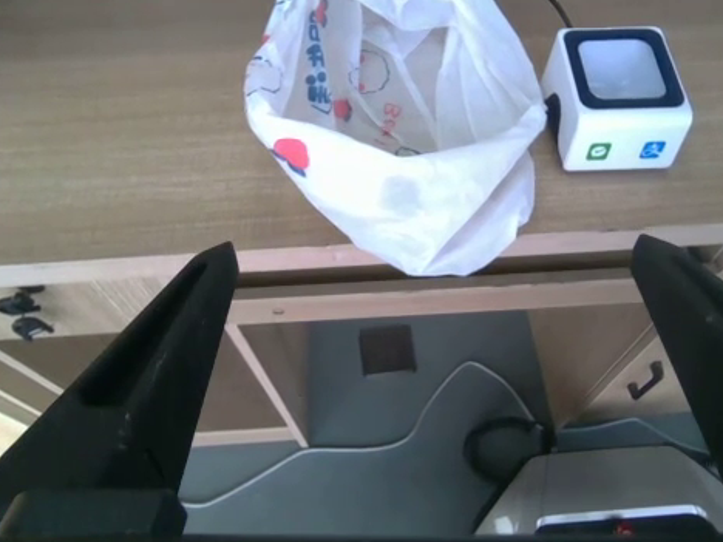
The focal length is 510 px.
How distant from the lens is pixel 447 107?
47.8 cm

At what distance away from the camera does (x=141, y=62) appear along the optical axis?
540 millimetres

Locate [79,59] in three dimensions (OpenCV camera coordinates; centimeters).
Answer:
(-29.5, -22.2, 54.7)

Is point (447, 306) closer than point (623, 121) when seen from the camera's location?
No

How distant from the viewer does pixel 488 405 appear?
1.029 meters

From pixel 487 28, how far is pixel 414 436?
0.769 m

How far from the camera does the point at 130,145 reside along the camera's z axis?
18.51 inches

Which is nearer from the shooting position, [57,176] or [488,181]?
[488,181]

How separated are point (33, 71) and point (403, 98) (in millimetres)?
384

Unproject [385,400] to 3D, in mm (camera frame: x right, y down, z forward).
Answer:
(52, 271, 1048)

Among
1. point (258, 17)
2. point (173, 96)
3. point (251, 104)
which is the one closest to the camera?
point (251, 104)

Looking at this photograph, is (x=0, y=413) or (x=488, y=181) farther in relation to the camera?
(x=0, y=413)

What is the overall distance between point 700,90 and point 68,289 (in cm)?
62.6

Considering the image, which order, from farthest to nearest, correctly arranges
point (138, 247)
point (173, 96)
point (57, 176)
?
point (173, 96) → point (57, 176) → point (138, 247)

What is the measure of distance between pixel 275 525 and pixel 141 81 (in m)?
0.794

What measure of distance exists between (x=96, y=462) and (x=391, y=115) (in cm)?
44.2

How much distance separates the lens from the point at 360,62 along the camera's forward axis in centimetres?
51.7

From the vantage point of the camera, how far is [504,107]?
456mm

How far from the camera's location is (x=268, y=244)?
1.311 ft

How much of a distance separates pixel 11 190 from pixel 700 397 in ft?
1.683

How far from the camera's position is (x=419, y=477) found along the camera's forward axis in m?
0.967

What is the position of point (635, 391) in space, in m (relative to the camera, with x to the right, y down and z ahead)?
(0.427, 0.188, 0.764)

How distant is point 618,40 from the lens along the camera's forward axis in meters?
0.425
